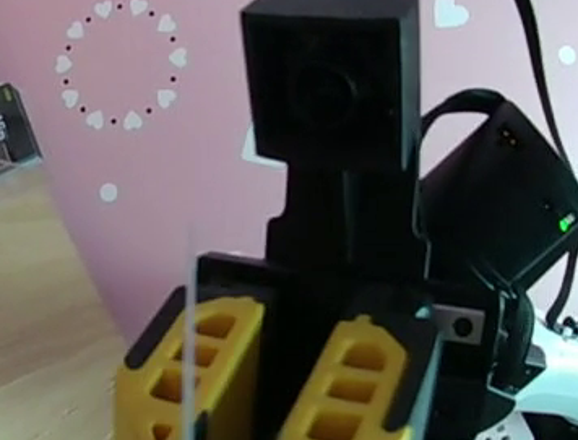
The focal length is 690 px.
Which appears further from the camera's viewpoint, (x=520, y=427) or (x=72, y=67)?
(x=72, y=67)

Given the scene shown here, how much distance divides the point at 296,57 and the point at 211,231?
64.3cm

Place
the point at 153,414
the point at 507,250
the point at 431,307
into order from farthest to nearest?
the point at 507,250
the point at 431,307
the point at 153,414

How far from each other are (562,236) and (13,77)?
75.0 centimetres

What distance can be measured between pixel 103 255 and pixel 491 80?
51.1cm

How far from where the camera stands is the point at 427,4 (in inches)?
30.62

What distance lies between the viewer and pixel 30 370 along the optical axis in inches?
20.09

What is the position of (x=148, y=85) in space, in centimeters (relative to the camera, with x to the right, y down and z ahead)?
(-16.7, -16.3, 80.4)

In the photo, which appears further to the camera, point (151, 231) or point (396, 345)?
point (151, 231)

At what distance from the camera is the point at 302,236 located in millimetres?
211

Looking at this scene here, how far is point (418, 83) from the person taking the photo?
16.9 cm

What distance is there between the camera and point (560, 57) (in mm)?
778

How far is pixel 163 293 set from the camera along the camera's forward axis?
0.801 metres

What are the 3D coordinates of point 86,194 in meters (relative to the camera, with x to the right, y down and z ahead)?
(-0.243, -0.032, 0.804)

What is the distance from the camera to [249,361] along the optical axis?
0.165m

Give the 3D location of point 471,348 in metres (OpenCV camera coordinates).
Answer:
(0.054, 0.037, 0.193)

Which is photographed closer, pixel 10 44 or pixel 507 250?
pixel 507 250

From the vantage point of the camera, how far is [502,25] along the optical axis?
776 mm

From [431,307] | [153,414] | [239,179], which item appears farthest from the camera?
[239,179]

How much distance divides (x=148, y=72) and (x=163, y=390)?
0.703 m

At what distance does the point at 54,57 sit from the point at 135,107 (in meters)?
0.129

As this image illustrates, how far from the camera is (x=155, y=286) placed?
0.800 m

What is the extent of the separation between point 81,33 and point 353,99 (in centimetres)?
72.5
